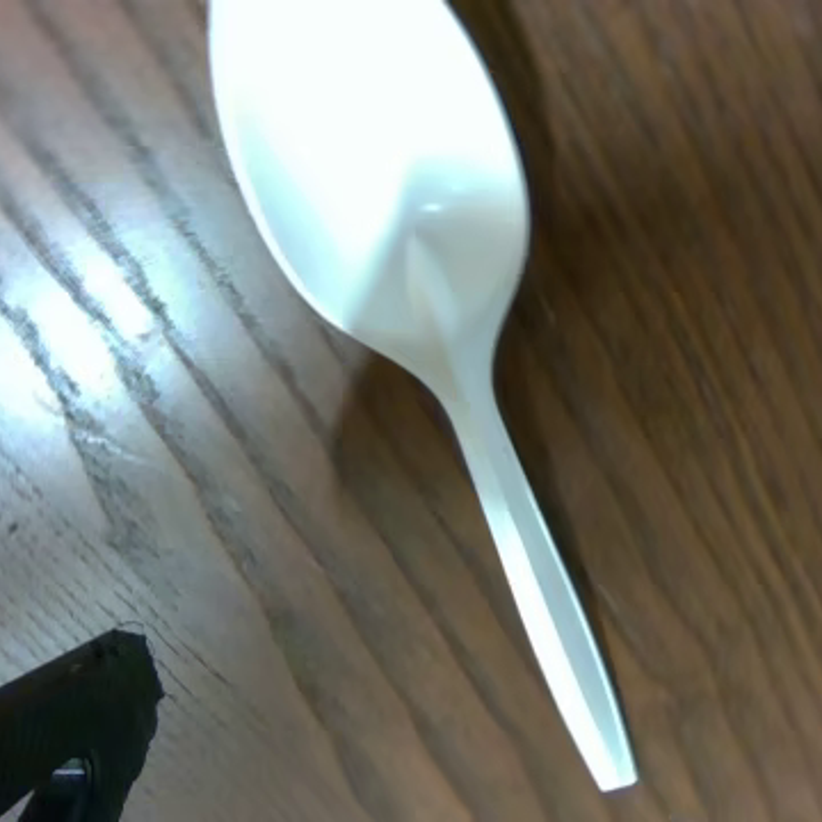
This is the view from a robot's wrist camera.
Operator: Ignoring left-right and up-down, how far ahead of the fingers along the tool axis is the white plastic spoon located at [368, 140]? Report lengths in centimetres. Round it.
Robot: 4 centimetres along the approach axis.
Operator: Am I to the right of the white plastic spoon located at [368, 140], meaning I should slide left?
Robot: yep
